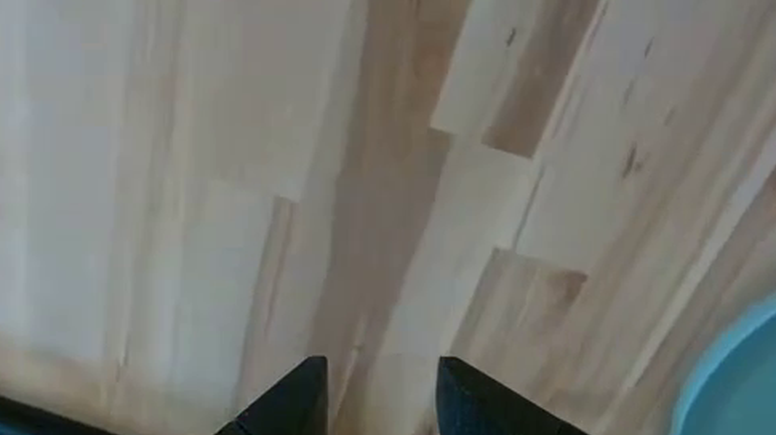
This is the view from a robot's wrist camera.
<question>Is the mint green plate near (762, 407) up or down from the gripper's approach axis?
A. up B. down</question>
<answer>B</answer>
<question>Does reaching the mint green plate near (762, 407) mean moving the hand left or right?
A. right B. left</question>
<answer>A</answer>
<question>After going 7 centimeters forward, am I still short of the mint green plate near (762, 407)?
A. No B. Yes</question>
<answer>B</answer>
